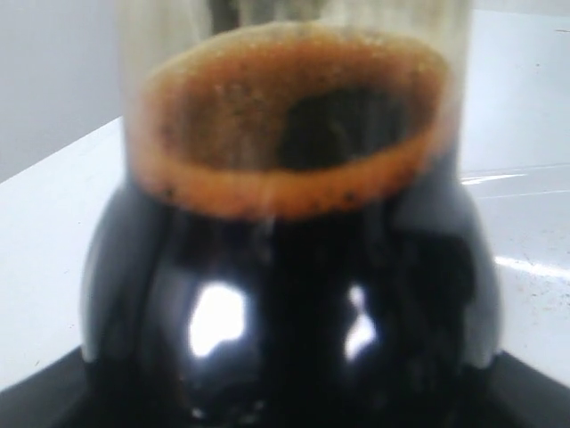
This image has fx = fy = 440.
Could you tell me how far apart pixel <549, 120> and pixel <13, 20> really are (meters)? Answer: About 0.463 meters.
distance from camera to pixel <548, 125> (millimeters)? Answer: I'd estimate 373 millimeters.
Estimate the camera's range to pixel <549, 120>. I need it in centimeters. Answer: The camera is 37.8 centimeters from pixel <549, 120>.
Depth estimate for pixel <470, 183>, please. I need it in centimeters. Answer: It's 33.1 centimeters away.
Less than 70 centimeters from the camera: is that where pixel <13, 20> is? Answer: Yes.
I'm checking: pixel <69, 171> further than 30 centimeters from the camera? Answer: Yes.
